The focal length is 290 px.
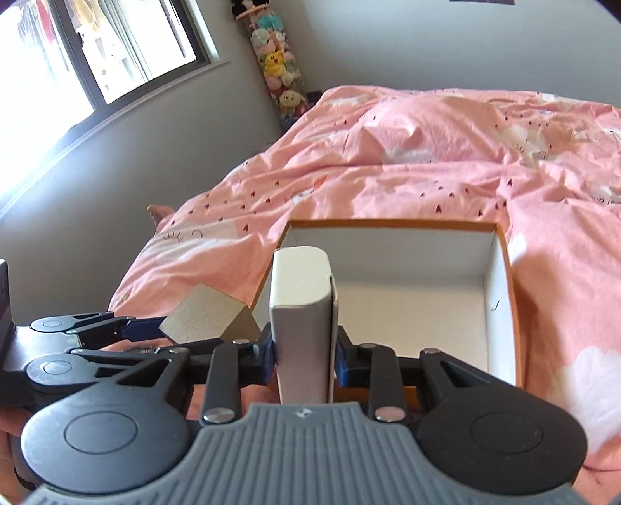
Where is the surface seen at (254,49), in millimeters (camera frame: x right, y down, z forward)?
(-386, -1598, 1741)

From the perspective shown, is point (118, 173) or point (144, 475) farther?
point (118, 173)

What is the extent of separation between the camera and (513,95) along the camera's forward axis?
774 mm

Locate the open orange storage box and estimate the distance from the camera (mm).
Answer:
(509, 295), 258 mm

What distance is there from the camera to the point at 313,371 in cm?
11.8

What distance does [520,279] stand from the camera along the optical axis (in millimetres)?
310

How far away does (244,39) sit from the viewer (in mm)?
1650

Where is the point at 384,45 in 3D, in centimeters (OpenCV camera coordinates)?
(53.4, -146.1, 151.4)

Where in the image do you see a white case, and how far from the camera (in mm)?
(303, 326), 105 mm

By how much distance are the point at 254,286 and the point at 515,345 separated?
1.371ft

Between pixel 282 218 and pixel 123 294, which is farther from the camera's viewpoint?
pixel 282 218

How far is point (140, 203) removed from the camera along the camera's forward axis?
1324 mm

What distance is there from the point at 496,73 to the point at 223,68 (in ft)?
5.95

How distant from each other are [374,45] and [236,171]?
5.194 feet

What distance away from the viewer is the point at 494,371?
0.28 m

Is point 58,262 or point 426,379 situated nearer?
point 426,379

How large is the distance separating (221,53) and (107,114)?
90.9cm

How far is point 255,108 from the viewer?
190.7cm

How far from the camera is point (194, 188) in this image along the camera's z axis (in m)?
1.61
